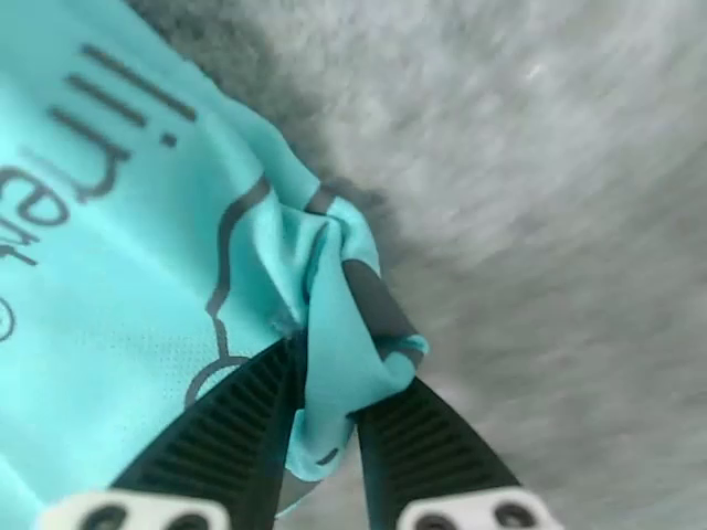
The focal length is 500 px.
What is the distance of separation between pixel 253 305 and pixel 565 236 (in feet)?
0.241

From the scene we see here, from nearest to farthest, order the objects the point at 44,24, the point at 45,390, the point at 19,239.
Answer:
the point at 44,24 < the point at 19,239 < the point at 45,390

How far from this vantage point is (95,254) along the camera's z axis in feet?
0.374

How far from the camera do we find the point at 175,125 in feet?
0.324

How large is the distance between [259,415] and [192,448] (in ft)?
0.045

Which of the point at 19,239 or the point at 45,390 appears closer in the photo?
the point at 19,239

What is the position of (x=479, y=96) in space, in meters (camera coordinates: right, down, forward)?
(0.023, -0.034, 0.100)

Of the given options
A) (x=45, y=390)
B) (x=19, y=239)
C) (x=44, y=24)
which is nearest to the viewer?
(x=44, y=24)

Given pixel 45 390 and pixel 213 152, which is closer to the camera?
pixel 213 152

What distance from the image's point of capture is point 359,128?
0.104m

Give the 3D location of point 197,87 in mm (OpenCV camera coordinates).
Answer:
(-32, -35, 97)

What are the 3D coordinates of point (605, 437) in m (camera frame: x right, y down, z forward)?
(0.068, 0.048, 0.141)

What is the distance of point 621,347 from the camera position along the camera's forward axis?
4.99 inches

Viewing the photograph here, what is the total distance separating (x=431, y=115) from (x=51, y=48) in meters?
0.073

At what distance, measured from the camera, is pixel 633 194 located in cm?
10.8

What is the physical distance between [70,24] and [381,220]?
70 mm

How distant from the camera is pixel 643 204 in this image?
0.109 m

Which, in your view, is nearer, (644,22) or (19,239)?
(644,22)

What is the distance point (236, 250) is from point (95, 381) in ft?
0.191

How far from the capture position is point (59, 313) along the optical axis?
12.2cm

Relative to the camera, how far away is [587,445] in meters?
0.143

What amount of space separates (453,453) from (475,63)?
0.242 feet

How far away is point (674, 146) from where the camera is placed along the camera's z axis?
0.102 meters
